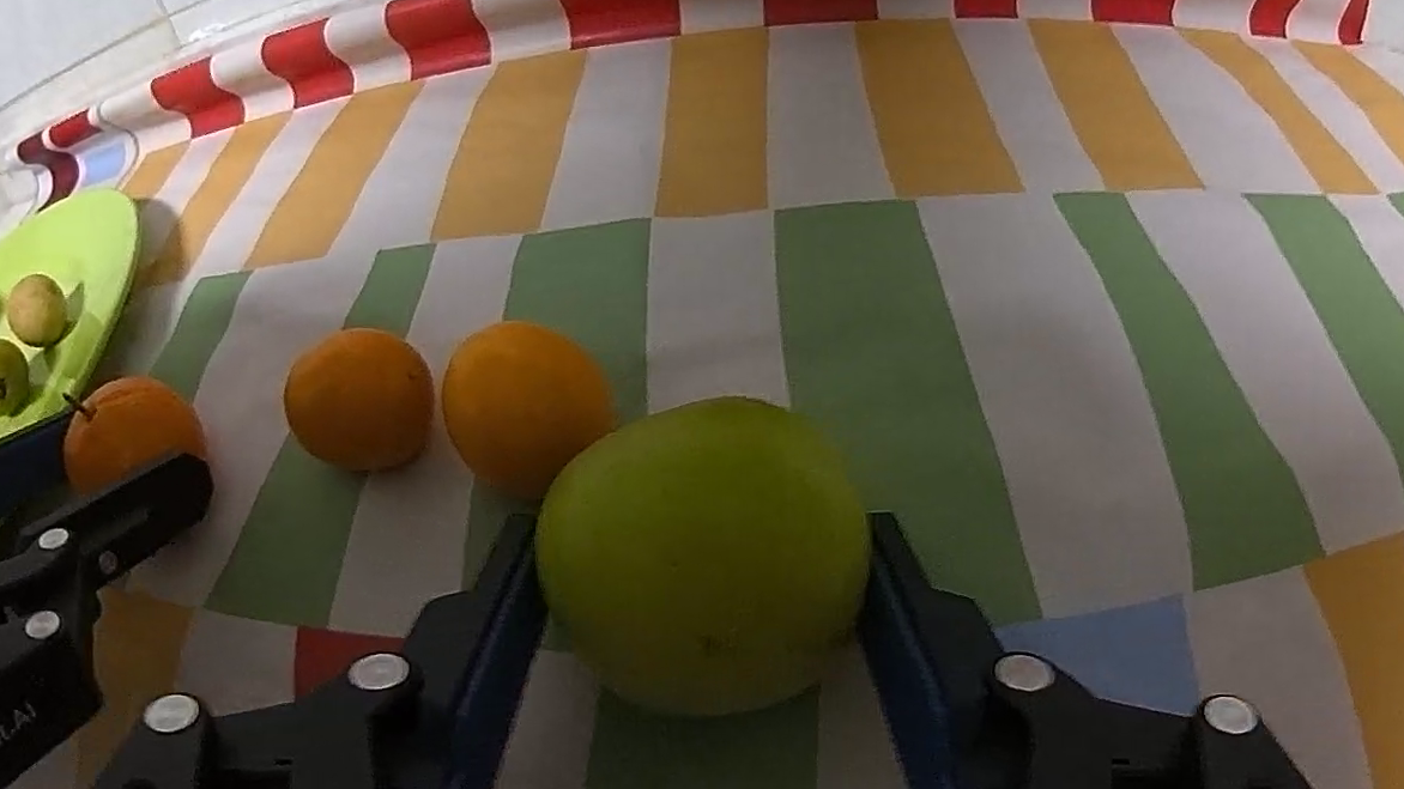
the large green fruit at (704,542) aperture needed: 4.5 centimeters
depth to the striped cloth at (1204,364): 14.3 centimeters
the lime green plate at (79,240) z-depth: 23.2 centimeters
